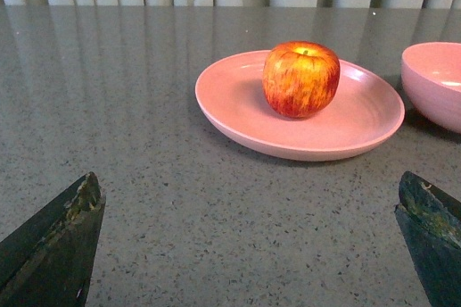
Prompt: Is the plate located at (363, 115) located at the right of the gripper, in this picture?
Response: Yep.

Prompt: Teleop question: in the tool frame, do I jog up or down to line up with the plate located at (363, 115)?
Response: Down.

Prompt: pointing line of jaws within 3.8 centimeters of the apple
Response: Nope.

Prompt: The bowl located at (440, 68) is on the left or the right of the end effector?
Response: right

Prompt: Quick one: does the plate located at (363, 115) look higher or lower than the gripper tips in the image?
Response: Higher.

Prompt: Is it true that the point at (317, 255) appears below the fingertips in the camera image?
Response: Yep.

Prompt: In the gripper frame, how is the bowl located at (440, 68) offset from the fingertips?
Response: 24.1 centimeters right; 9.1 centimeters down; 27.4 centimeters forward.

